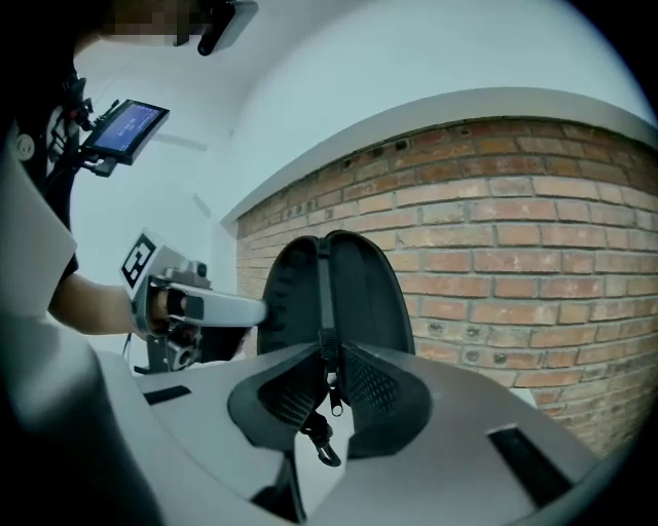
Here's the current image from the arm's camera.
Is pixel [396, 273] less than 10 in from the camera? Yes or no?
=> No
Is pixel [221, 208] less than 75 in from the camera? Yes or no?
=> Yes
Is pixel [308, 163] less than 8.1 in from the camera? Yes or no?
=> No
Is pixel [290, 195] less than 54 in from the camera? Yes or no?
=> Yes
